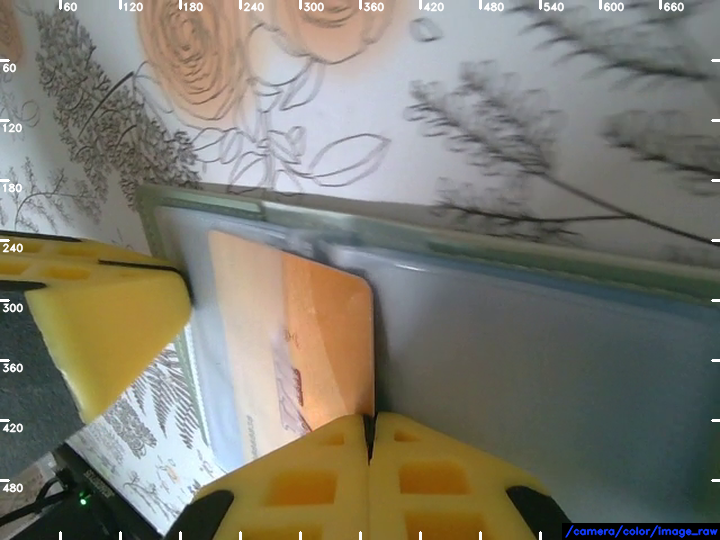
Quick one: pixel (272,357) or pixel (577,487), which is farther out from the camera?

pixel (272,357)

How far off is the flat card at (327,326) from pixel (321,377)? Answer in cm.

around 1.5 cm

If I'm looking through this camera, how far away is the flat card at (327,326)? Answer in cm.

around 9.7 cm

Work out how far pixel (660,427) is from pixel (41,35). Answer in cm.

around 18.8 cm

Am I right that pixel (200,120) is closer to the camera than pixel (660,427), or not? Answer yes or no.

no

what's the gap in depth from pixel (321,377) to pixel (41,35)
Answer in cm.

around 3.2 cm

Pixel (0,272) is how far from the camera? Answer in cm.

around 10.3 cm

